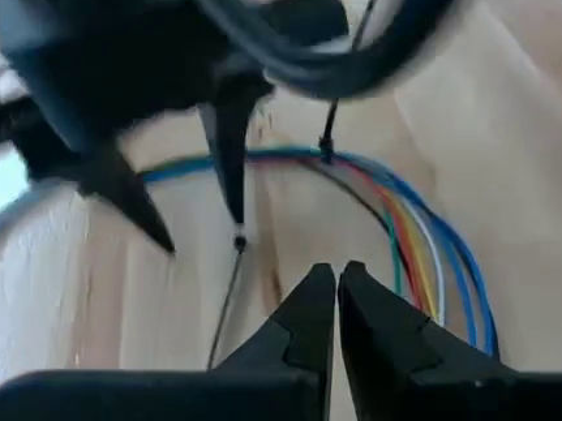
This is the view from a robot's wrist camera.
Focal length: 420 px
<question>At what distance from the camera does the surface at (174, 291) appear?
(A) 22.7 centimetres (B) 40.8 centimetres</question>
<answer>(A) 22.7 centimetres</answer>
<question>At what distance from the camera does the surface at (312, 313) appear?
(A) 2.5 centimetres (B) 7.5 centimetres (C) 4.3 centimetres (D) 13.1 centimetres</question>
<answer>(B) 7.5 centimetres</answer>
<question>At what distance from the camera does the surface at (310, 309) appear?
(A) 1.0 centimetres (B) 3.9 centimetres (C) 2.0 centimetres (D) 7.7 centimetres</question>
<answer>(D) 7.7 centimetres</answer>
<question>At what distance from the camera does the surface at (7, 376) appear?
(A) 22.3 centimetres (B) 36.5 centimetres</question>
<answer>(A) 22.3 centimetres</answer>
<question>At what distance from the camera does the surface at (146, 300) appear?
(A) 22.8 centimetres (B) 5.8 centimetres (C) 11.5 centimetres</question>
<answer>(A) 22.8 centimetres</answer>
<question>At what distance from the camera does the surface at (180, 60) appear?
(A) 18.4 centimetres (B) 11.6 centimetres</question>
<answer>(B) 11.6 centimetres</answer>
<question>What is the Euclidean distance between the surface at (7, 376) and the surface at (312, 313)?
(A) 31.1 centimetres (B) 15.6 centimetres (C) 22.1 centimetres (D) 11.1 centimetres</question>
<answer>(C) 22.1 centimetres</answer>
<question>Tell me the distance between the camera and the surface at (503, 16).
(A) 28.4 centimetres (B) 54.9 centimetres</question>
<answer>(A) 28.4 centimetres</answer>
